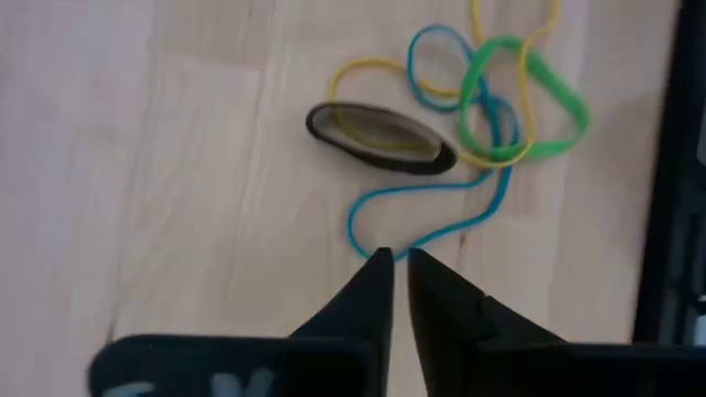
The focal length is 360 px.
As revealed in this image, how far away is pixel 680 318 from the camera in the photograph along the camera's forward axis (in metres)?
0.171

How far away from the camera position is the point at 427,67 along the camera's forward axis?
0.521 feet

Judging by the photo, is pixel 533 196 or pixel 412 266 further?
pixel 533 196

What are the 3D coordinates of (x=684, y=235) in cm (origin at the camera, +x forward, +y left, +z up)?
(17.0, -15.8, -1.6)

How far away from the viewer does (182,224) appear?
0.146 metres

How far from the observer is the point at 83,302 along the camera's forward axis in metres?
0.141

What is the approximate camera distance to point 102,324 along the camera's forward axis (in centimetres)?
14.2

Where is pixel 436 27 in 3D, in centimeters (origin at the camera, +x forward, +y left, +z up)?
(15.9, -3.6, 7.8)

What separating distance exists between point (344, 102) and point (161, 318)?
11.7cm

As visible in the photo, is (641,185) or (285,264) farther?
(641,185)

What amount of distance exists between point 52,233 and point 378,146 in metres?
0.136

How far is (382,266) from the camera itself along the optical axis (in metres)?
0.090

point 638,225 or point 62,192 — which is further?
point 638,225

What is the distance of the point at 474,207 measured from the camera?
16.1 centimetres

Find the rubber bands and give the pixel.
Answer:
(496, 100)

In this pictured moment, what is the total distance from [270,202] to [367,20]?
0.090 metres

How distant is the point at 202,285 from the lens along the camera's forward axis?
147 millimetres

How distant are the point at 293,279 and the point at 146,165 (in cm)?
7.6
